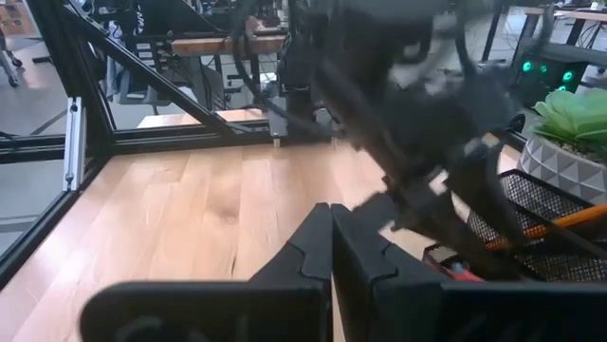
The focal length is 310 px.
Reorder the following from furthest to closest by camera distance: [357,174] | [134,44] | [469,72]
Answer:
[134,44] > [357,174] > [469,72]

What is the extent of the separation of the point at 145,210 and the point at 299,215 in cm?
20.6

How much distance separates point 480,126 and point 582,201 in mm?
145

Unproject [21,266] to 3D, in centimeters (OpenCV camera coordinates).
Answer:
(-30.8, 10.5, 33.4)

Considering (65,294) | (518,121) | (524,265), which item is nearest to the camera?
(524,265)

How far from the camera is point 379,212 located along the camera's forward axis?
20.3 cm

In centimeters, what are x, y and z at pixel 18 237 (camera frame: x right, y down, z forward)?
(-33.9, 8.0, 36.3)

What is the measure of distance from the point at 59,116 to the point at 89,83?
9.427 feet

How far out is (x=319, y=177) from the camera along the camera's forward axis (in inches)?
18.76

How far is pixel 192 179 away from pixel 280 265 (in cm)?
44.7

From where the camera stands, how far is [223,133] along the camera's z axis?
563 millimetres

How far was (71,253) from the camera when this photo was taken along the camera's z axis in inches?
13.67

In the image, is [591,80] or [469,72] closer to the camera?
[469,72]

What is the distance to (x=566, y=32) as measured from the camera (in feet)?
10.717

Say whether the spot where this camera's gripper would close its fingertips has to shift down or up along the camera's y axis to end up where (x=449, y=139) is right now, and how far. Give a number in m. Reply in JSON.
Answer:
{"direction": "up", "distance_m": 0.040}

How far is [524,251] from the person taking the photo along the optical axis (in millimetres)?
269

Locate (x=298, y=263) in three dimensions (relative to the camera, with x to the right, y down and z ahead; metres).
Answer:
(-0.001, 0.019, 0.062)

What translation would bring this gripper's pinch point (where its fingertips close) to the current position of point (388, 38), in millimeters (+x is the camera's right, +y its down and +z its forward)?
(41, -98, 76)

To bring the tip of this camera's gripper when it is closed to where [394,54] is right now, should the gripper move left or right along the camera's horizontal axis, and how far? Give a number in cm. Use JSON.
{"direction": "right", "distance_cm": 4.7}

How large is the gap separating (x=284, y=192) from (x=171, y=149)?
0.826 ft

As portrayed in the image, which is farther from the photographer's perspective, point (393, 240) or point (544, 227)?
point (393, 240)

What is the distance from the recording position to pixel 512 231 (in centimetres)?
23.9

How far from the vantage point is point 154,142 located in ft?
1.816

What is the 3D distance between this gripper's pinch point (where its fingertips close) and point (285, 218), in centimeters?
29.0

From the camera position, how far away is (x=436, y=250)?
0.298 metres

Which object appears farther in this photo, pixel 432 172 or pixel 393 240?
pixel 393 240

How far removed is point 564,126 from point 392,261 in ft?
1.045
